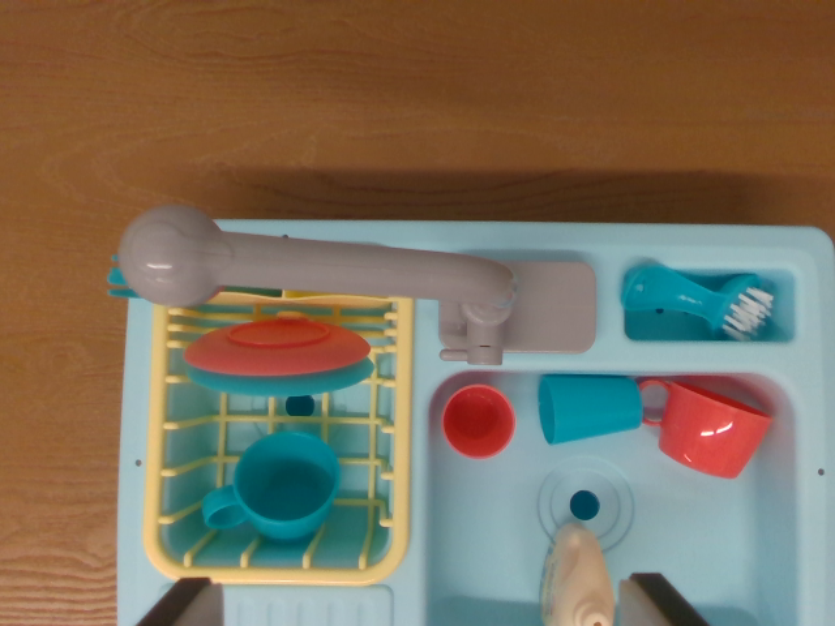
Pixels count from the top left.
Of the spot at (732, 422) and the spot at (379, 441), the spot at (732, 422) is higher.
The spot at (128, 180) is 0 mm above the table.
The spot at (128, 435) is 101 mm above the table.
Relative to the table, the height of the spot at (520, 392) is 39 mm.
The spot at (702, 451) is 80 mm above the table.
